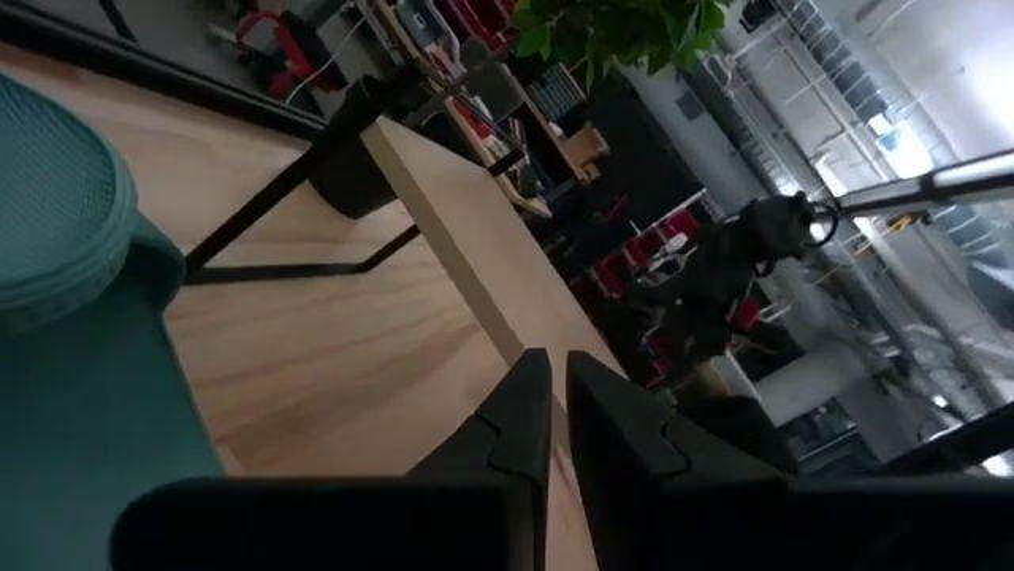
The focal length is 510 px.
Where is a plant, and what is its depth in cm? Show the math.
Pixel: (653, 34)
Endpoints: (518, 43), (712, 43)
Span in the image = 712 - 518 = 194 px
Actual span ≈ 17.3 cm
Distance = focal length · actual span / span in the image = 510 · 17.3 / 194 = 45.5 cm
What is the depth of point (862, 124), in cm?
367.7
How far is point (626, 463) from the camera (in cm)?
6.6
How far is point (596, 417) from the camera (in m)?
0.08
